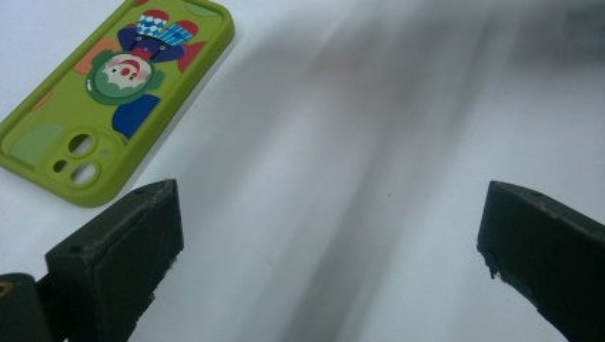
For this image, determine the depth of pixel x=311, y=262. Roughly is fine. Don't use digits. sixteen centimetres
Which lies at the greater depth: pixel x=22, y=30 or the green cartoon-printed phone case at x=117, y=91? pixel x=22, y=30
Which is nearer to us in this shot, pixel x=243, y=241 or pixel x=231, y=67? pixel x=243, y=241
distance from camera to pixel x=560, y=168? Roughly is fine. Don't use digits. eighteen centimetres
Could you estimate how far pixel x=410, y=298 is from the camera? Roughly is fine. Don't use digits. fifteen centimetres
